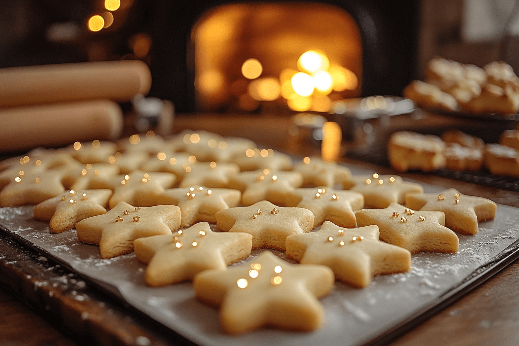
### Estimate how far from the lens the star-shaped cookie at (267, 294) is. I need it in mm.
Roughly 345 mm

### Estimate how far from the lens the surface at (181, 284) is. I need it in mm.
Roughly 368 mm

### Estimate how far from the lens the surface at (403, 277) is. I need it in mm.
Roughly 371 mm

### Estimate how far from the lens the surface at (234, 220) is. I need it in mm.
Roughly 412 mm

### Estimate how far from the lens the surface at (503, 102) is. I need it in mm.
Roughly 496 mm

